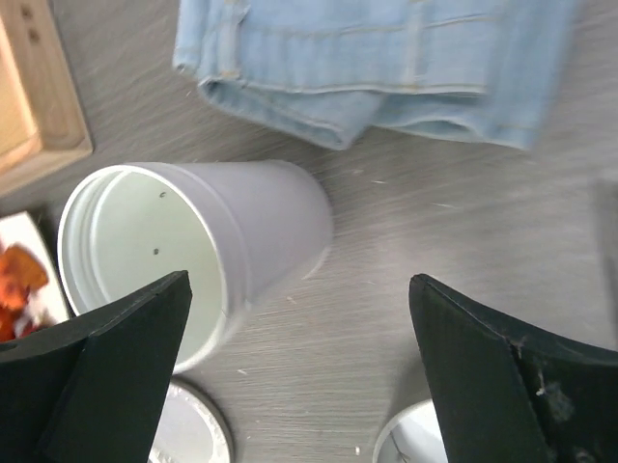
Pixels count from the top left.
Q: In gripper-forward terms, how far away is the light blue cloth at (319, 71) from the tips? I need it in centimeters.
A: 16.6 centimeters in the pointing direction.
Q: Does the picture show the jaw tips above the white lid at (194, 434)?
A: Yes.
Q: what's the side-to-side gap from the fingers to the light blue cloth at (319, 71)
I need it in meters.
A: That's 0.012 meters to the right.
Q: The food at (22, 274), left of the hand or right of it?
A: I'm going with left.
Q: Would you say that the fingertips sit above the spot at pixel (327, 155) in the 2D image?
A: No.
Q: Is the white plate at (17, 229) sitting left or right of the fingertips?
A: Looks like left.
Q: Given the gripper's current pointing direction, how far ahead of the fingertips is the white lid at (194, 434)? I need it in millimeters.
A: Close to 12 millimeters.
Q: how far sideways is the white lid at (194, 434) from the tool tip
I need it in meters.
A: It comes to 0.113 meters to the left.
